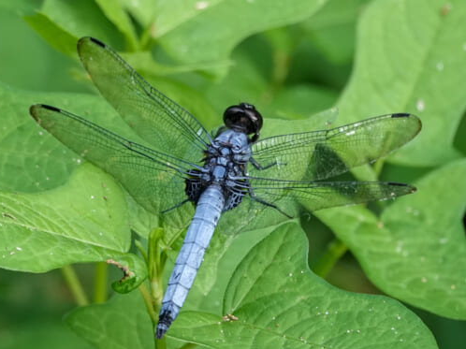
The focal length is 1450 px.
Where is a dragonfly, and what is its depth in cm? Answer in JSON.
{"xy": [219, 162], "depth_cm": 28.3}
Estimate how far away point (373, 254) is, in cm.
26.0
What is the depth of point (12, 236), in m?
0.224
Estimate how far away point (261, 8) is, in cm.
28.7
